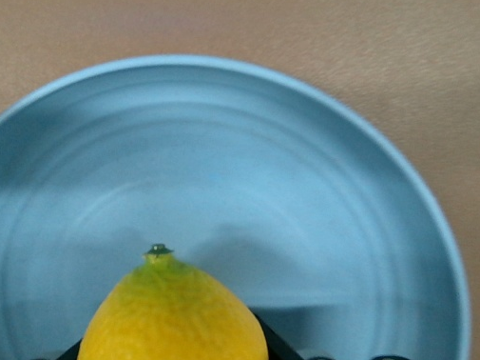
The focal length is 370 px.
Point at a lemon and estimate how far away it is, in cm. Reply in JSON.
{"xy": [172, 345], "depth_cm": 9.3}
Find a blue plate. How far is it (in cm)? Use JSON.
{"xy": [224, 161], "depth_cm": 13.8}
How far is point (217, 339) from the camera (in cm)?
9.7
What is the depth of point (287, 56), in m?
0.14
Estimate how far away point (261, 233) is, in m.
0.14
